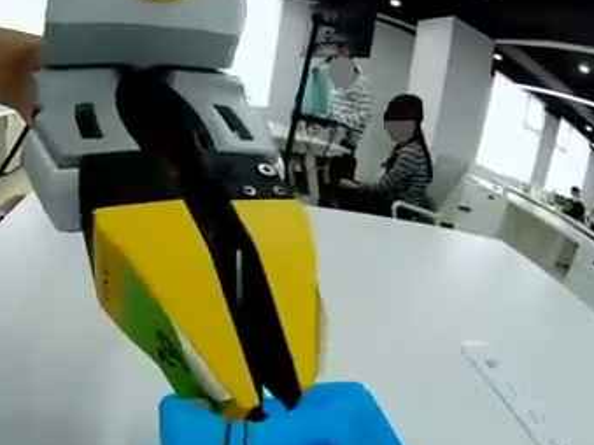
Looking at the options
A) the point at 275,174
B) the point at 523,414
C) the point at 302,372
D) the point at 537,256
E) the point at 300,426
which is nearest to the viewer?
the point at 302,372

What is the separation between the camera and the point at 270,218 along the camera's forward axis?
0.090 meters

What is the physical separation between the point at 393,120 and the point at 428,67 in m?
2.563

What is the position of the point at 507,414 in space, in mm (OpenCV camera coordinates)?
(211, 165, 279)

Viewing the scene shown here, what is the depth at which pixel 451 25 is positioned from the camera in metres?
3.606

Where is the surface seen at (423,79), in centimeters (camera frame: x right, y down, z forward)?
(154.0, -177.2, 407.8)

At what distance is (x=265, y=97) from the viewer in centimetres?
428.0

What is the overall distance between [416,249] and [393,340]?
337 mm

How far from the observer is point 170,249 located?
6.9 cm

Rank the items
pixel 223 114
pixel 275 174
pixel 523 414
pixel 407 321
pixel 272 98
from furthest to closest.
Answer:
pixel 272 98 → pixel 407 321 → pixel 523 414 → pixel 223 114 → pixel 275 174

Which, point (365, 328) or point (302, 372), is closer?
point (302, 372)

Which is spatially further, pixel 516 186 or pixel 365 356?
pixel 516 186

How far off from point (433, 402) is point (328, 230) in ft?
1.279

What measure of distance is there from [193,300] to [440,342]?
1.225 ft

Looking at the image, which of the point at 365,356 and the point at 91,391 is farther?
the point at 365,356

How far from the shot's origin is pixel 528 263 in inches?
33.08

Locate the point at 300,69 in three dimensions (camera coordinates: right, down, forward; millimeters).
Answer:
(98, -1889, 4274)

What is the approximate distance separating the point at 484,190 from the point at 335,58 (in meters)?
1.930

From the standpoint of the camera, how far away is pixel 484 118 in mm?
4089

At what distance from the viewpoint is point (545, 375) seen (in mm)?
355

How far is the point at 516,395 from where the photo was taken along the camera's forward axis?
0.308m

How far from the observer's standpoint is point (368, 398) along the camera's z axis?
19.5 centimetres

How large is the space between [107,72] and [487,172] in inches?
207.50
